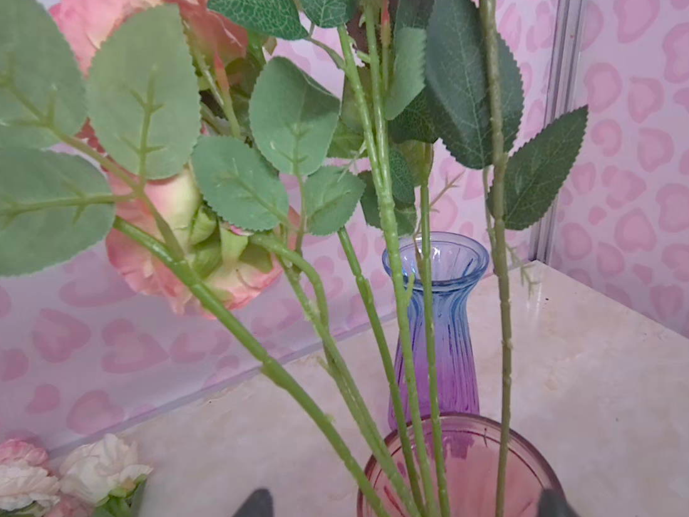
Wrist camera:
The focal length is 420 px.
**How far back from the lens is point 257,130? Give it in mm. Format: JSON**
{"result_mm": 171}

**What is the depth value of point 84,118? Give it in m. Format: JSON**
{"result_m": 0.143}

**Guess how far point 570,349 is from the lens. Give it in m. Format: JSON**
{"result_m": 0.573}

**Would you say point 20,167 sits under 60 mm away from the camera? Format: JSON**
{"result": false}

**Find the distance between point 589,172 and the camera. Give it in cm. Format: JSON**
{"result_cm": 70.9}

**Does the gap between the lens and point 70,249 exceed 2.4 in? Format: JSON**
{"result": true}

